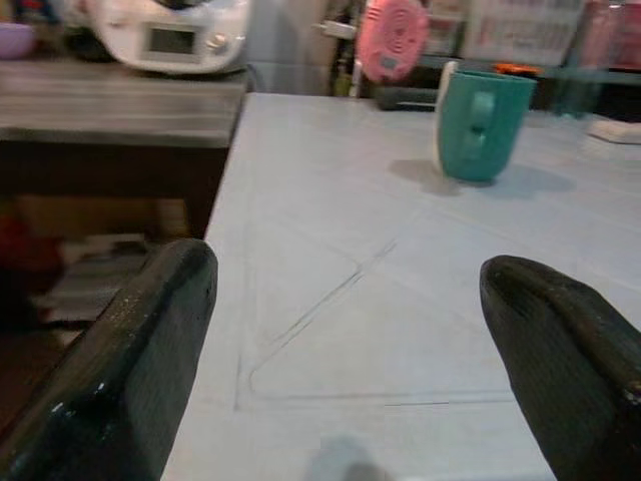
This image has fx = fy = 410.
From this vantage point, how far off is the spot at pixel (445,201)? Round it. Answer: I'd say 0.34 m.
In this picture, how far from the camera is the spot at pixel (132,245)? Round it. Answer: About 1.02 m.
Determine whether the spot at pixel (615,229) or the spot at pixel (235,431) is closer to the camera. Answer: The nearer one is the spot at pixel (235,431).
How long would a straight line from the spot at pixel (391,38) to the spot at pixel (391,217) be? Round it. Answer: Estimated: 0.53 m.
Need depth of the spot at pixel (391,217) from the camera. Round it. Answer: Roughly 0.31 m.
